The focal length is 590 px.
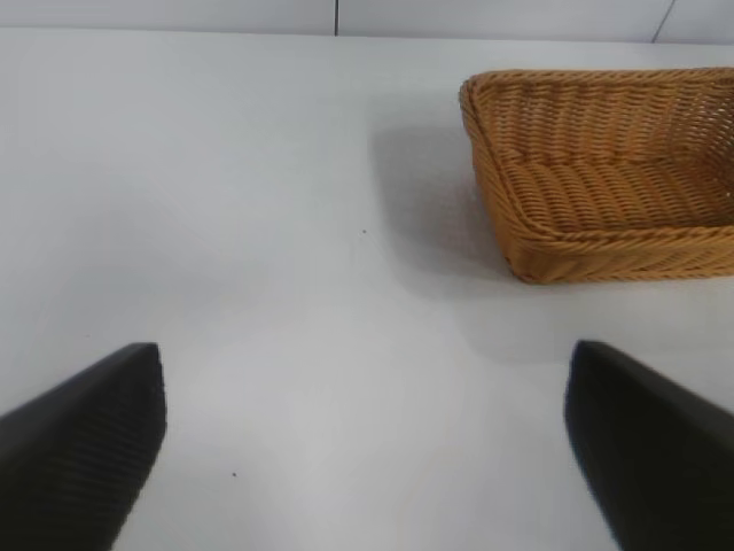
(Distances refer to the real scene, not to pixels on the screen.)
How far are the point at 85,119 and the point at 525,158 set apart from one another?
406 millimetres

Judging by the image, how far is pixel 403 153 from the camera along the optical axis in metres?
0.558

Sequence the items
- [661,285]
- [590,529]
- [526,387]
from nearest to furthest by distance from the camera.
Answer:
[590,529] < [526,387] < [661,285]

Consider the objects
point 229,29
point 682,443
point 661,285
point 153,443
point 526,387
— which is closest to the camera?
point 682,443

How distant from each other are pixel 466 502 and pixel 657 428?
28.0 cm

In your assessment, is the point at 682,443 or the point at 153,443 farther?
the point at 153,443

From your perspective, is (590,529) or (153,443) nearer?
(153,443)

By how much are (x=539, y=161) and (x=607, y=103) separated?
2.90 inches

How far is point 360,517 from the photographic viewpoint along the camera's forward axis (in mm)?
336

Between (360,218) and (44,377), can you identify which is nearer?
(44,377)

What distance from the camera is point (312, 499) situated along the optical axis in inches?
13.42

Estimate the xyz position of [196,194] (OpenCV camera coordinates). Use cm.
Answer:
(-15.0, -5.5, 50.2)

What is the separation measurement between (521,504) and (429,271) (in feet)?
0.600

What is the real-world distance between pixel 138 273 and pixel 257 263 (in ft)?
0.284

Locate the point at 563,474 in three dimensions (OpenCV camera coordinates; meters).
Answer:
(0.115, 0.131, 0.363)

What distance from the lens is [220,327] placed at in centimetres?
41.4

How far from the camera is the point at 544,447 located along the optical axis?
0.374m

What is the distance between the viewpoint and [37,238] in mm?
456

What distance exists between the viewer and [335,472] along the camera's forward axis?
1.155ft

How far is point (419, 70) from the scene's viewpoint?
650mm

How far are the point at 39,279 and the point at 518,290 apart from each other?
1.162ft

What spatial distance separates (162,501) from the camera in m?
0.334

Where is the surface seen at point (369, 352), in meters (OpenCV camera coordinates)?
(-0.003, 0.065, 0.410)
